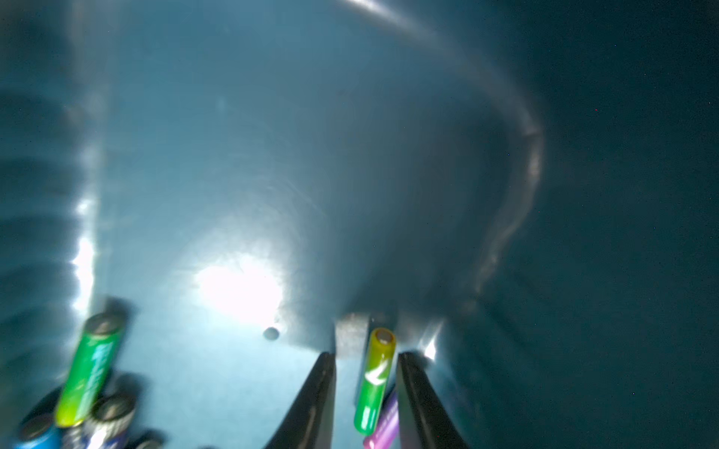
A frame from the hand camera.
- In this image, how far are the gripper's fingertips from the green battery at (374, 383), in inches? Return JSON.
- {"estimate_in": 0.3}
